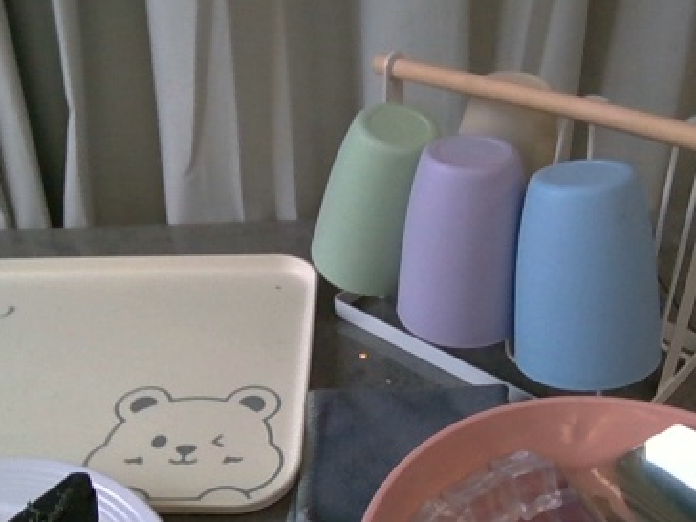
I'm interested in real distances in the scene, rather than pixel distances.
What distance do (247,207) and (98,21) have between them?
19.2 cm

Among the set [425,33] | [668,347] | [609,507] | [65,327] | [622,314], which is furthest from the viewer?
[425,33]

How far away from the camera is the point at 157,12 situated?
0.599 meters

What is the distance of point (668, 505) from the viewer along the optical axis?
30.1 cm

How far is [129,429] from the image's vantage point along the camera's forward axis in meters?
0.448

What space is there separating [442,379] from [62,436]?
0.235 meters

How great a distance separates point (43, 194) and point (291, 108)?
23.7 cm

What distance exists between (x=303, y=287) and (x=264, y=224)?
0.397 ft

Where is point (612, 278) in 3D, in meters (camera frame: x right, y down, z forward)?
(0.128, 0.009, 0.367)

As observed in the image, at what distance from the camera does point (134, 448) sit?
433 mm

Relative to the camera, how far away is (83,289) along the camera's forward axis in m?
0.594

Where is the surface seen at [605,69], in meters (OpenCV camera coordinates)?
(0.211, -0.156, 0.637)

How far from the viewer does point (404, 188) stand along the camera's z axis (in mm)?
440

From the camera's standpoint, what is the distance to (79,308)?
569mm

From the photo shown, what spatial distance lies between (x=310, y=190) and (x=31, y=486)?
0.395 m

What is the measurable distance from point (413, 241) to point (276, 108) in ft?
0.890

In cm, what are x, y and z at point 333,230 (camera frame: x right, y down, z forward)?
(-0.9, -1.9, 48.2)

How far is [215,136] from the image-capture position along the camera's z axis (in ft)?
2.148

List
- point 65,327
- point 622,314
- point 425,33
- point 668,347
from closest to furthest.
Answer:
point 622,314, point 668,347, point 65,327, point 425,33

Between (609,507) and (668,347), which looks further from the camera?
(668,347)

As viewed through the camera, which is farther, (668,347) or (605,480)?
(668,347)

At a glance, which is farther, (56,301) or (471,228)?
(56,301)

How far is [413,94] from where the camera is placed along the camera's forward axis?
0.556 metres
